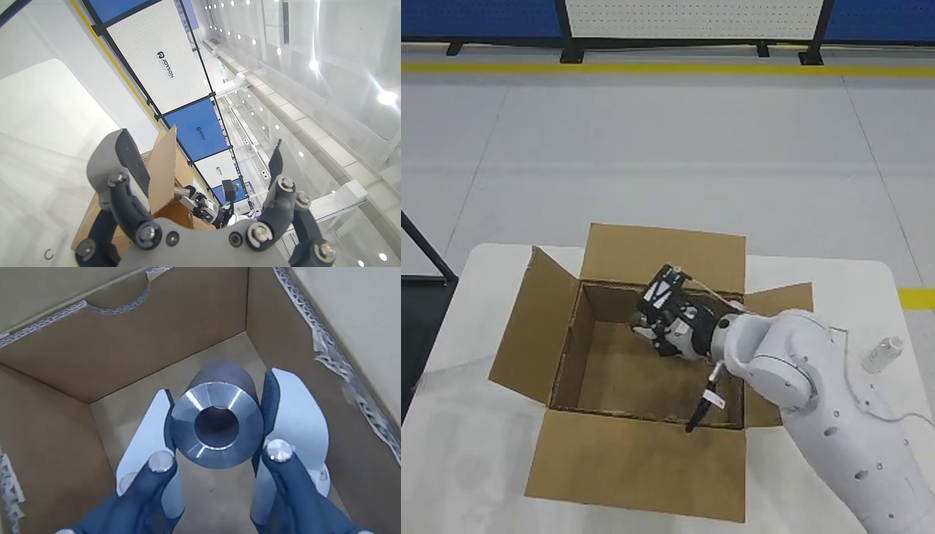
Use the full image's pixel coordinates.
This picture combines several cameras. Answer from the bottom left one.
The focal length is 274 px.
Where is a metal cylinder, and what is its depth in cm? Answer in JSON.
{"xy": [236, 443], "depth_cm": 10.4}
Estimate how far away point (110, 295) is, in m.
0.21
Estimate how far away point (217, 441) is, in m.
0.10
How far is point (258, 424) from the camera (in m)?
0.10
